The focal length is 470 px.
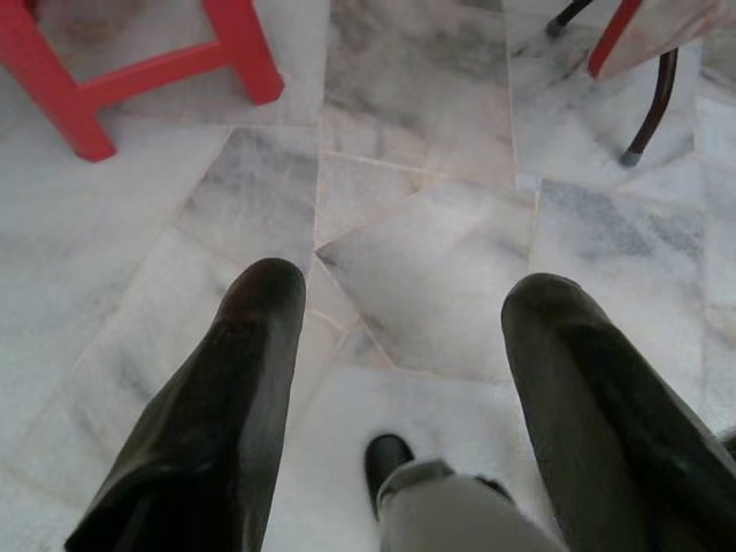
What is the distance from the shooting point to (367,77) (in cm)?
79.3

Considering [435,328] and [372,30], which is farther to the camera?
[372,30]

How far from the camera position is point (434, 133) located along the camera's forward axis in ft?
2.520

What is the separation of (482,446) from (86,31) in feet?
3.115

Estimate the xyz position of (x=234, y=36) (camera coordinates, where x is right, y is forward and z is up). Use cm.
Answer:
(-18.4, 63.1, 32.5)

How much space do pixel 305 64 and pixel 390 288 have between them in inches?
16.29

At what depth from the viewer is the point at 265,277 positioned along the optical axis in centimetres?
9.1

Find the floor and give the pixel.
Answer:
[438,231]

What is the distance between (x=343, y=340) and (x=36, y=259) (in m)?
0.471

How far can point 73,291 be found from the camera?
0.679 meters

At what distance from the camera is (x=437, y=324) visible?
681mm

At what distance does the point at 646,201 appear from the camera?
2.467 ft

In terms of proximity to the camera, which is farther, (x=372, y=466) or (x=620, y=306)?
(x=620, y=306)

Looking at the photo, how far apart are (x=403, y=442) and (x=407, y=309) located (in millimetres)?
183

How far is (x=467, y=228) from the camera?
0.724m

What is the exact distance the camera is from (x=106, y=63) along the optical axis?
798mm

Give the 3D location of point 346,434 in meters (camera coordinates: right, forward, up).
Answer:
(-0.032, 0.637, -0.215)

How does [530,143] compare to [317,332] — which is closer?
[317,332]
